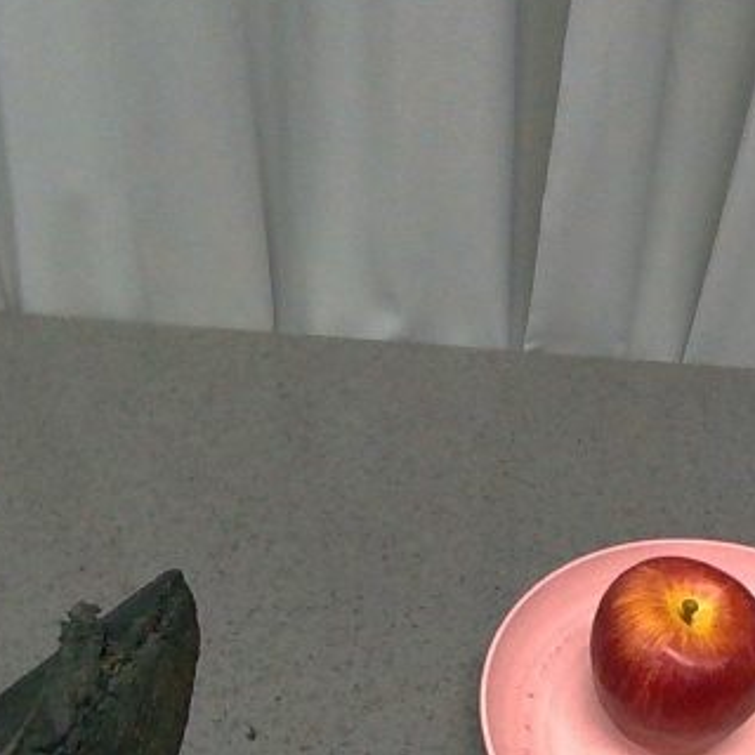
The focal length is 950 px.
The gap from the gripper tips to the apple is around 30.2 centimeters.
